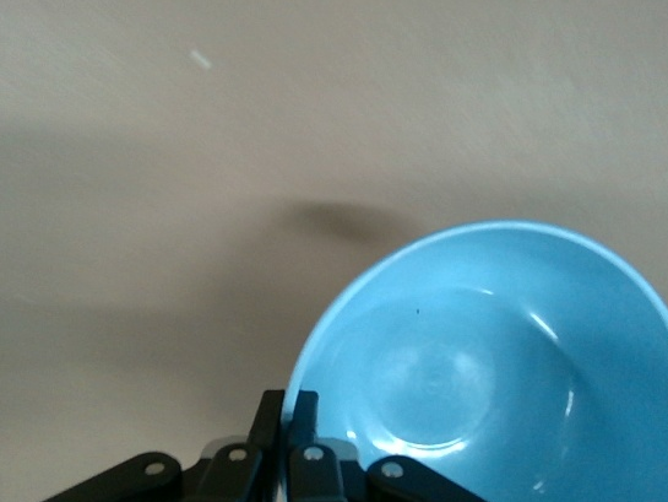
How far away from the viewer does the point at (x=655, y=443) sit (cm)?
15.3 cm

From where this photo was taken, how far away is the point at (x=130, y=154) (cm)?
20.2 cm

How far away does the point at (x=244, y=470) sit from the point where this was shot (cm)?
10.9 cm

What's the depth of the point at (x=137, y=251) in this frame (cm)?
21.2 cm

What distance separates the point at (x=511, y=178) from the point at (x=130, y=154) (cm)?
17.4 cm

